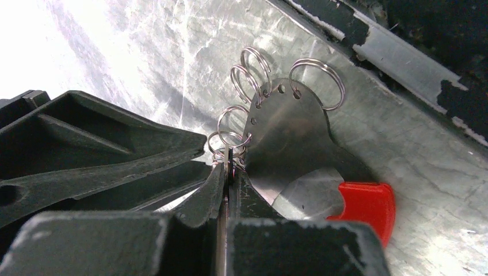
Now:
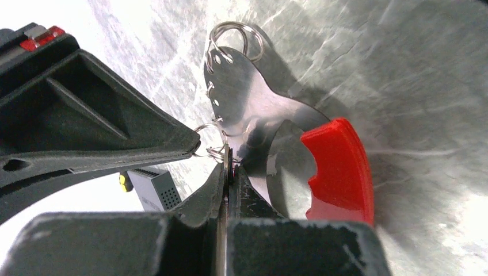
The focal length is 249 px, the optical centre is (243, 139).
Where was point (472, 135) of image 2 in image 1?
[378, 161]
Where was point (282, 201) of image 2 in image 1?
hidden
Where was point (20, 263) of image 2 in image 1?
on the gripper
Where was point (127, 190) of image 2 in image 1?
hidden
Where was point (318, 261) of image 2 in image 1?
on the gripper
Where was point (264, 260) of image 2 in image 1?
on the gripper
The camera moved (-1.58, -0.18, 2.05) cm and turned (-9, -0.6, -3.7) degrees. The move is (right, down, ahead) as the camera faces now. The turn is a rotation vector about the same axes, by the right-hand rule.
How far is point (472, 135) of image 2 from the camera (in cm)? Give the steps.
In image 1: (378, 161)
Lens distortion: small
With the camera's turn undone = (378, 161) rotated by (9, 0.6, 3.7) degrees = (380, 131)
Parallax in x = 380 - 472 = -92 px
Pixels from centre = 380 - 243 = 137 px
Depth = (focal length * move right - pixels from centre * move ahead) / parallax = (249 * (-1.58) - 137 * 2.05) / (-92) = (-393.42 - 280.85) / (-92) = -674.27 / (-92) = 7.3 cm
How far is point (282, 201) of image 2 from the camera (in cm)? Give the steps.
In image 1: hidden, so can't triangulate
Depth: about 15.7 cm
